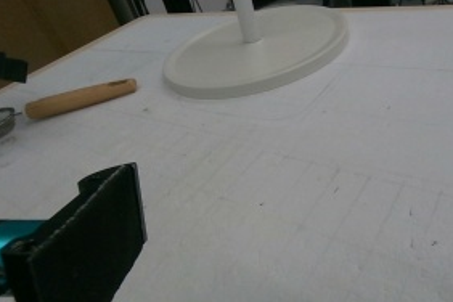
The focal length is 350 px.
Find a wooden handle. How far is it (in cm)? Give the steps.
Pixel: (69, 102)
Endpoints: (26, 112), (135, 84)
Size in the image = √((135 − 26)² + (112 − 84)²) = 113 px
Real size ≈ 12.1 cm
Distance from the camera = focal length × real size ÷ size in the image = 350 × 12.1 ÷ 113 = 37.5 cm
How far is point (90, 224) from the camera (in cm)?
6.8
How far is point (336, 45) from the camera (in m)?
0.333
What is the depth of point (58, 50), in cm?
142.7
